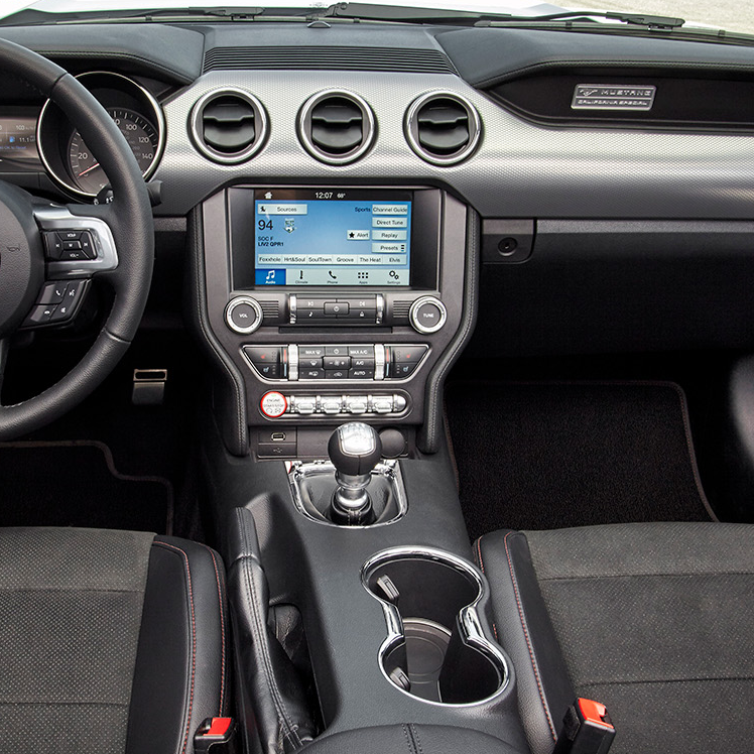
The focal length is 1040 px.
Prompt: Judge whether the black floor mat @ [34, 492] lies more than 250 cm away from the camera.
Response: No.

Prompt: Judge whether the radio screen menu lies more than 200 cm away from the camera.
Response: No.

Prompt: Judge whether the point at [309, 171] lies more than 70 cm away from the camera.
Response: Yes.

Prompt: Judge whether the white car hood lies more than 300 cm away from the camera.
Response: No.

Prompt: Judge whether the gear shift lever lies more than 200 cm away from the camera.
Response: No.

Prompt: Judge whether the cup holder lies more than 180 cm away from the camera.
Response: No.

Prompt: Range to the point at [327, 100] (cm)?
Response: 112.6 cm.

